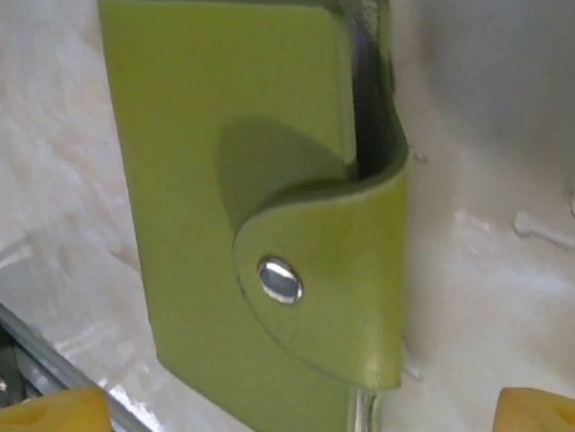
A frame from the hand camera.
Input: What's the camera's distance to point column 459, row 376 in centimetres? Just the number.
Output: 11.7
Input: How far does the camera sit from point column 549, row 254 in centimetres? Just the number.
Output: 9.4
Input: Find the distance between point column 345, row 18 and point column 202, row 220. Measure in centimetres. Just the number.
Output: 6.1
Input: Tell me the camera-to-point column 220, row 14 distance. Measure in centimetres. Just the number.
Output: 10.5
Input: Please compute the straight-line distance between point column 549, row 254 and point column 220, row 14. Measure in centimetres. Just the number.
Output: 7.1
